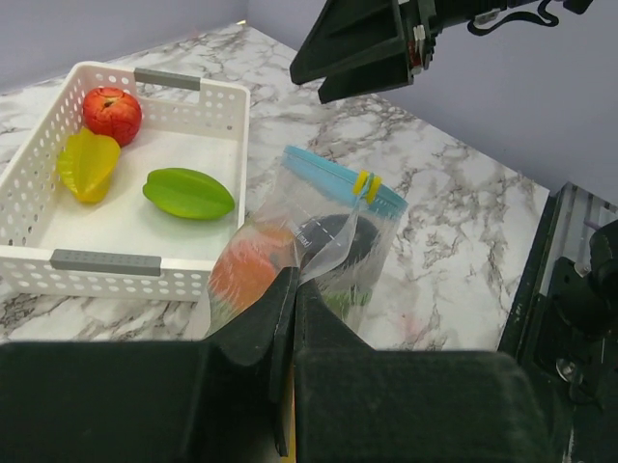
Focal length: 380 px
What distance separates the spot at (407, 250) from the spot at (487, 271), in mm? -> Approximately 113 millimetres.
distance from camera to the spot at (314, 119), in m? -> Looks like 0.638 metres.
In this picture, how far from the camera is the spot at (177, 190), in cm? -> Around 41.1 centimetres.
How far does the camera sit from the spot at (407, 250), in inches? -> The spot at (407, 250) sits about 19.3 inches away.
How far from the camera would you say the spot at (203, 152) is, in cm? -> The camera is 51.9 centimetres from the spot at (203, 152).
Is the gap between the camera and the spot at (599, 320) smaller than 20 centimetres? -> nope
